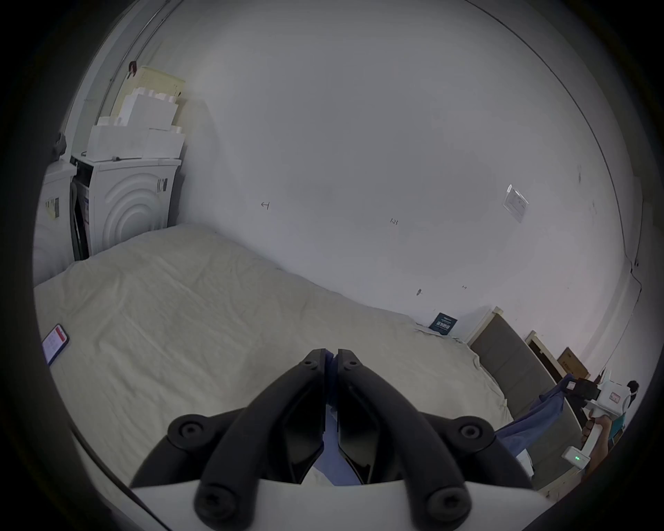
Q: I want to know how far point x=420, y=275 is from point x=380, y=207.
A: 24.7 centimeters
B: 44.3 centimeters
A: B
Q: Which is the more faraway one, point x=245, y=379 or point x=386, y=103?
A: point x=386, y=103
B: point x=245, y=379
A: A
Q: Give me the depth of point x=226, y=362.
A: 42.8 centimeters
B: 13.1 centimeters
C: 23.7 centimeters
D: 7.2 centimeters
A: A
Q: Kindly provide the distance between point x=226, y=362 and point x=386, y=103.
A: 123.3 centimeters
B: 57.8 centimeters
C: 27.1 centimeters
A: A
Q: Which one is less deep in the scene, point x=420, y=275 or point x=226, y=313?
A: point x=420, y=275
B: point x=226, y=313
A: B
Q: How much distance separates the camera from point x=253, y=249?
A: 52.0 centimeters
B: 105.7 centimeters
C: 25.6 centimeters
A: B
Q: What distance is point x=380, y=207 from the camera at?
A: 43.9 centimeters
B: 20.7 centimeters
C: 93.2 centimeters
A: C
